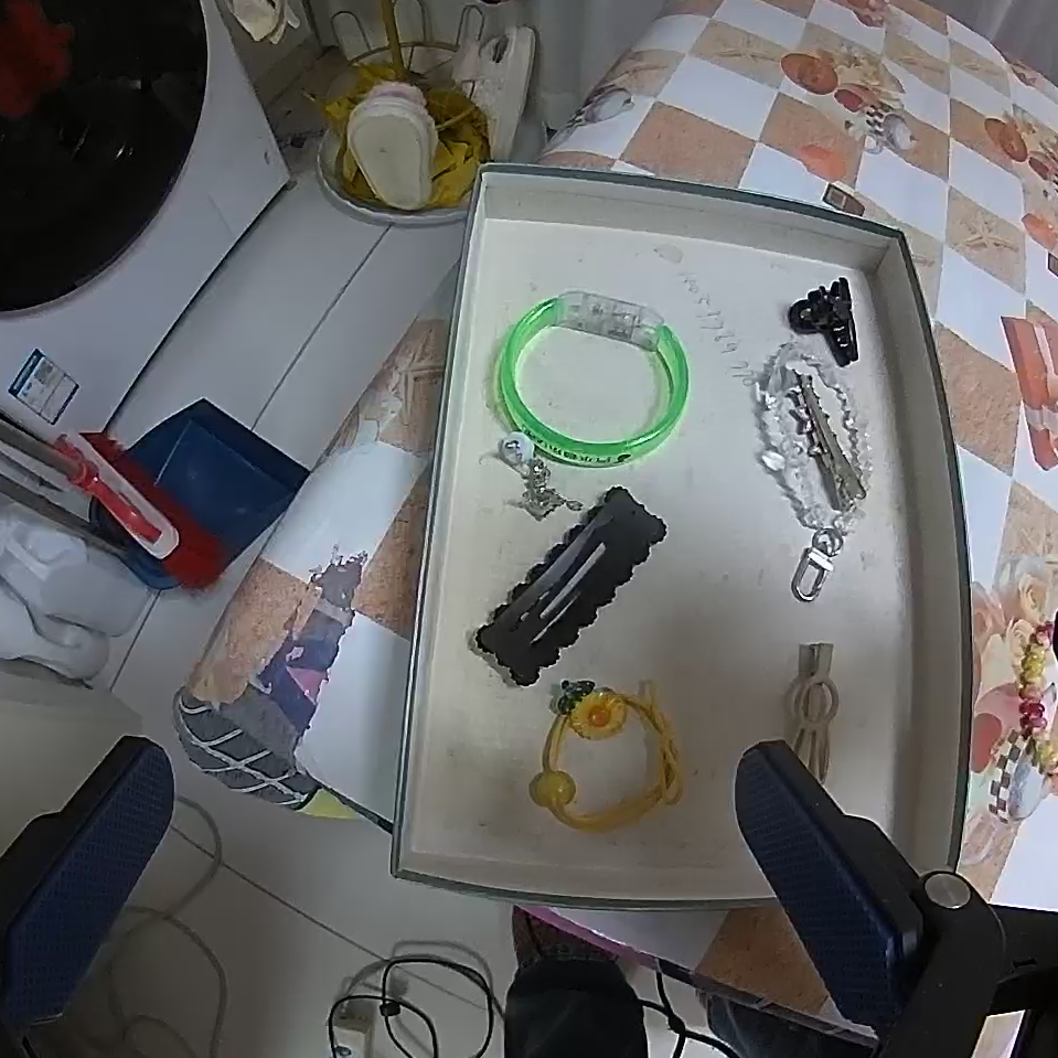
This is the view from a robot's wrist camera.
Q: Swinging the camera left or right: which one points it more at the grey tray at (949, 502)?
A: Right.
Q: If the silver clip at (822, 446) and the black hair clip at (574, 585) got mixed up and traded places, where would the silver clip at (822, 446) sit relative to the black hair clip at (574, 585) afterward, left or right?
A: Left.
Q: Would it be wrong to deny that the beige clip at (813, 706) is to the right of the black hair clip at (574, 585), from the camera's perspective?
A: Yes.
